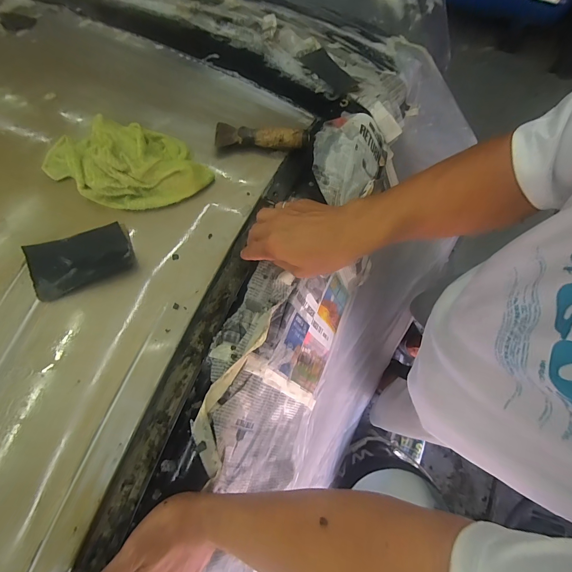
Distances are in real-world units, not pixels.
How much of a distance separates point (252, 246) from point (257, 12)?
0.71 m

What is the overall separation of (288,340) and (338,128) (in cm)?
37.2

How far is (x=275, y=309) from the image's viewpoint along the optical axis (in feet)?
1.30

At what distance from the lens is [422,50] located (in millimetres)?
907

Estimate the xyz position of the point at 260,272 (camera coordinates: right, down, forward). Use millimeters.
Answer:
(-34, -17, 405)

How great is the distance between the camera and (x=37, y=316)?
35.8 cm

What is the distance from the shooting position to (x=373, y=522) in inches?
9.51

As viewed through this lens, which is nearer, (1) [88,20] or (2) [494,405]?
(2) [494,405]

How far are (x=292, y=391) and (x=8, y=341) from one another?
0.36m

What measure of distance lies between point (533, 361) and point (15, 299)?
1.735 ft

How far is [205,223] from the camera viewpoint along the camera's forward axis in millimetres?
418

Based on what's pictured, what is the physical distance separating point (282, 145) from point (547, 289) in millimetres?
378

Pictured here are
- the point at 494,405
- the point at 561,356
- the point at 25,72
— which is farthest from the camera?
the point at 25,72

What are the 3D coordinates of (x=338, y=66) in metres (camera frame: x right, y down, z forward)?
(0.105, -0.443, 0.629)

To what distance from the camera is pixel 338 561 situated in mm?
223

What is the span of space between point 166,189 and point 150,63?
29.0cm

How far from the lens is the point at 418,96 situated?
29.56 inches

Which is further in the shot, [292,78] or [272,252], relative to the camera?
[292,78]

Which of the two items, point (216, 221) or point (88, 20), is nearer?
point (216, 221)

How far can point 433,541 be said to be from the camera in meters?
0.22

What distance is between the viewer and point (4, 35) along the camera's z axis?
20.74 inches

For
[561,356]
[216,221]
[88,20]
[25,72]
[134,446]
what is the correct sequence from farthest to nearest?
1. [88,20]
2. [25,72]
3. [216,221]
4. [134,446]
5. [561,356]

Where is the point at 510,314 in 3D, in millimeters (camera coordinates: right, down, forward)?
(223, 28, 309)
